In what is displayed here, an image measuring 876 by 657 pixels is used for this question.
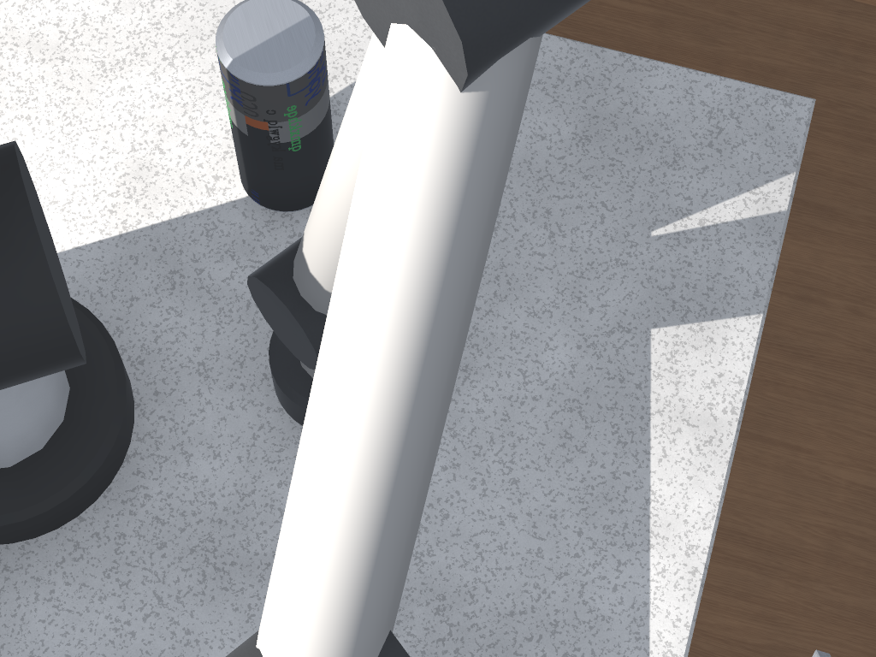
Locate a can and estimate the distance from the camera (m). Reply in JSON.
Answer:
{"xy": [277, 100], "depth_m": 0.830}

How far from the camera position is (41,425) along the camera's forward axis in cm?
82.4

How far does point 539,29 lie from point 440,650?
0.446m

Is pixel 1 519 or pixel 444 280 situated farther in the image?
pixel 1 519

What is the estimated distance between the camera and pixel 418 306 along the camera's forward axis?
47.9 centimetres

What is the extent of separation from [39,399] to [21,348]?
0.098 m

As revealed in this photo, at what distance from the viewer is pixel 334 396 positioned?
1.626 feet

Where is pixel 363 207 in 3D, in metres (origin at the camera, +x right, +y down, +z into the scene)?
(-0.021, -0.034, 0.478)

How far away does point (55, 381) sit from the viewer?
822 millimetres

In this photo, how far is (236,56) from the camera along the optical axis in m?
0.820

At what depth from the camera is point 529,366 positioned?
898 millimetres

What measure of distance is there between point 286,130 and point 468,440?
7.24 inches

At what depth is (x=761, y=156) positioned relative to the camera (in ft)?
3.131

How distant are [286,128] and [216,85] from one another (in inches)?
5.20

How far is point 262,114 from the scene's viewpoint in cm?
84.2

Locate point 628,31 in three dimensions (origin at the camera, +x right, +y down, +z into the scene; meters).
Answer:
(0.213, -0.333, 1.904)

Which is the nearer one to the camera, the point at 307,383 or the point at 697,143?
the point at 307,383
